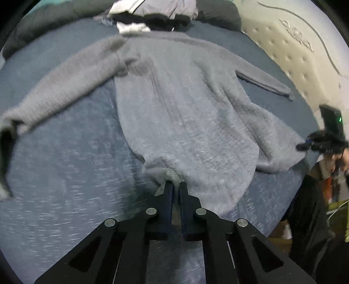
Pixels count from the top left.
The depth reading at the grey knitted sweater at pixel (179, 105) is 23.9 cm.
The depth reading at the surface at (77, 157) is 16.5 cm.
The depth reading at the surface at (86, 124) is 18.6 cm.
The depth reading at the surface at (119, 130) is 20.3 cm.
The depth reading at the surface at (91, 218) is 13.9 cm.
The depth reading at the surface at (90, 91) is 20.0 cm.
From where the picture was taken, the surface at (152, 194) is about 17.8 cm away.
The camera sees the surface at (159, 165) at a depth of 16.7 cm.
